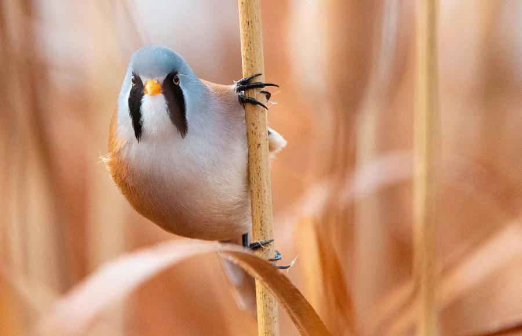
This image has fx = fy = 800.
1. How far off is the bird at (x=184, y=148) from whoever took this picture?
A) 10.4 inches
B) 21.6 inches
A
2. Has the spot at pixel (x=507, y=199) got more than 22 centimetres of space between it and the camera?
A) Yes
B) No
A
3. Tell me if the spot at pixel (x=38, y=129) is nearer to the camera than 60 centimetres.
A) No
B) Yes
B
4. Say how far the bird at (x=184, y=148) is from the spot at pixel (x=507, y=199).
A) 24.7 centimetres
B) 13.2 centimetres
B
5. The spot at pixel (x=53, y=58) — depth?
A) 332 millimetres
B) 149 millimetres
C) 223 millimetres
A
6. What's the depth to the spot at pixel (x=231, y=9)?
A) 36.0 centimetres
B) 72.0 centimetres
A
